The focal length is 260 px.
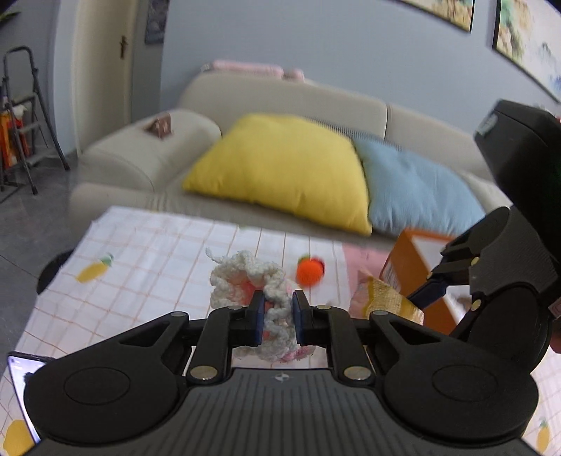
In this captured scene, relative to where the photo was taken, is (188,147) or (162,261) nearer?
(162,261)

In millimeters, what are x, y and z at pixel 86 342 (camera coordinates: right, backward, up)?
(-260, -253, -144)

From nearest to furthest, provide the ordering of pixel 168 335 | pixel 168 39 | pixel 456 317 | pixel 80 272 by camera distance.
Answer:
pixel 168 335 → pixel 456 317 → pixel 80 272 → pixel 168 39

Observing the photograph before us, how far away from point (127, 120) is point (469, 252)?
9.754ft

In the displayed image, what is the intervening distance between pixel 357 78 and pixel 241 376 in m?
1.378

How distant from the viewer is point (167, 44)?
1.054 metres

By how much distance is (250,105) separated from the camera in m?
1.059

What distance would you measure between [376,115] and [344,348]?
3.940 ft

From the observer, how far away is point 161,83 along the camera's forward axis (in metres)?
1.190

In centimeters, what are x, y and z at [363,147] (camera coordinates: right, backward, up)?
(24.6, -73.3, 26.1)

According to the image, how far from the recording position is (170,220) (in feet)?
1.624

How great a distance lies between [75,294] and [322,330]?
0.404 m

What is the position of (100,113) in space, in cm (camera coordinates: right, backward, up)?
(-167.8, -180.5, 112.6)

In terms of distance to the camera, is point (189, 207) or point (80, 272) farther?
point (189, 207)

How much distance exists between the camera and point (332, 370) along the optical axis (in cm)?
6.2

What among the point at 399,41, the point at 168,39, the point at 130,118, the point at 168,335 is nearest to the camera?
the point at 168,335

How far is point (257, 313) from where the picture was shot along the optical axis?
0.351 ft

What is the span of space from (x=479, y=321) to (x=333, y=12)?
140.0 cm

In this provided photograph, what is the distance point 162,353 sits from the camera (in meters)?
0.065

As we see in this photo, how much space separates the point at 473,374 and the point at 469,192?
2.674ft

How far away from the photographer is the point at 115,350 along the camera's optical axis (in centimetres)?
6.1

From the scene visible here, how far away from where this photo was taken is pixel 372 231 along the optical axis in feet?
1.876

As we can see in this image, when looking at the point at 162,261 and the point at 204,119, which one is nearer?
the point at 162,261
